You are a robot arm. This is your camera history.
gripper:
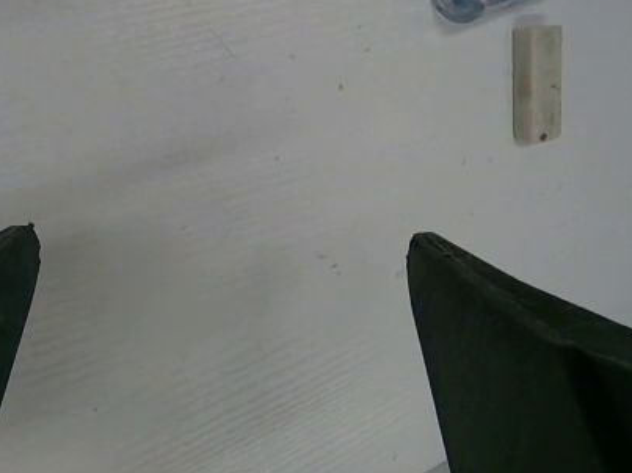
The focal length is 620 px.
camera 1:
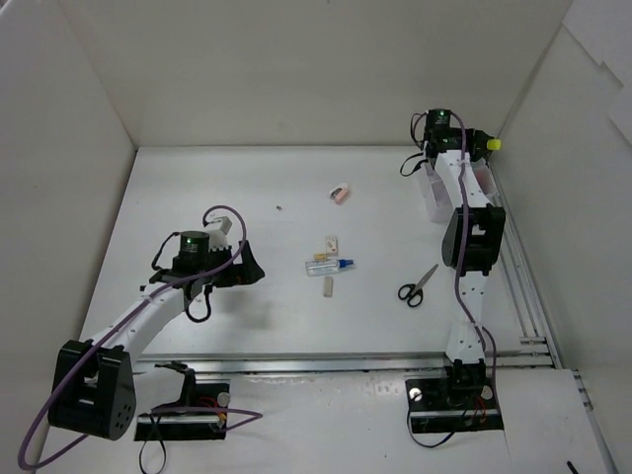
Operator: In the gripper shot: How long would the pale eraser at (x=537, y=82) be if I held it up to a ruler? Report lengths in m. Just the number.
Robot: 0.054
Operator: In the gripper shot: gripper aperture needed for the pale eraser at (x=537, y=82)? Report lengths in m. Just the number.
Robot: 0.023
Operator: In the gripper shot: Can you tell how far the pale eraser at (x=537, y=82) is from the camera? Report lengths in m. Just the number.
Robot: 0.280
